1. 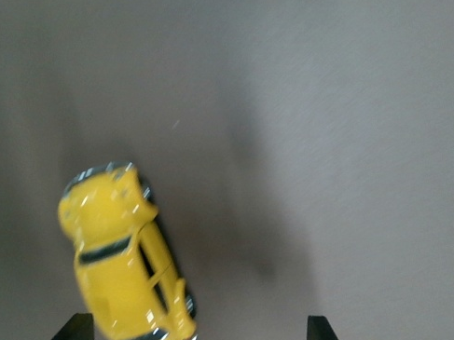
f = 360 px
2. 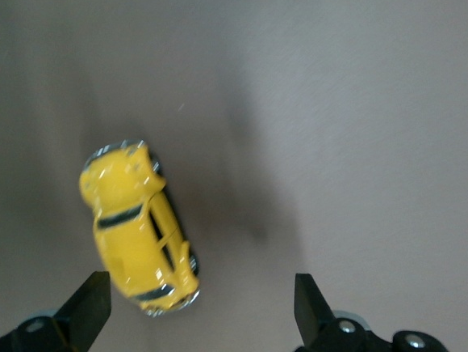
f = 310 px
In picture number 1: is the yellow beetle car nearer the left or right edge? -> left
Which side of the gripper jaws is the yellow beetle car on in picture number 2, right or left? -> left
